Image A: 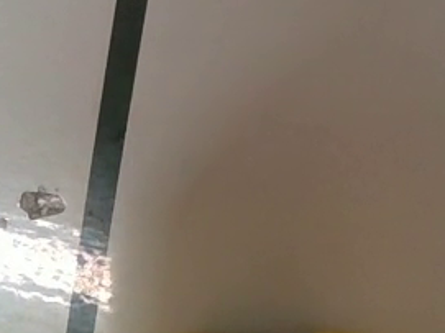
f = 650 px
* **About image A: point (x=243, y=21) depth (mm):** 81
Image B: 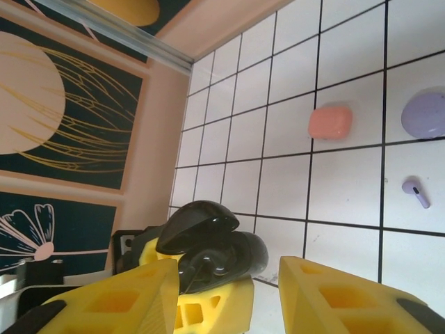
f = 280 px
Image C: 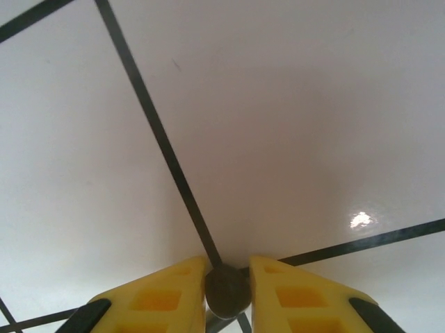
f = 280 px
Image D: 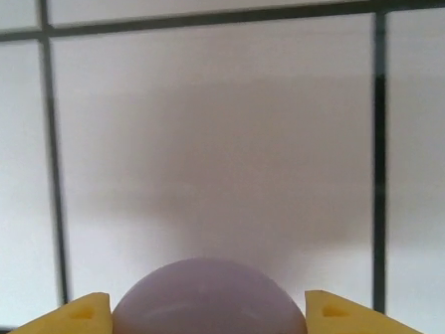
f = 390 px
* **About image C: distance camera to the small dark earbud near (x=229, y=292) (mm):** 90
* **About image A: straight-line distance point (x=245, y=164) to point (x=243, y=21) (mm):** 19
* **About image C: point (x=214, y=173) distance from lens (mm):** 85
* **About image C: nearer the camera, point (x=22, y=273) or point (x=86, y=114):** point (x=86, y=114)
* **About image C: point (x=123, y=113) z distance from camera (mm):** 84
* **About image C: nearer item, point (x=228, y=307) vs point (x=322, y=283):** point (x=322, y=283)
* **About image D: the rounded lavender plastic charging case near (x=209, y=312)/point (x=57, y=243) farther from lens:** point (x=57, y=243)
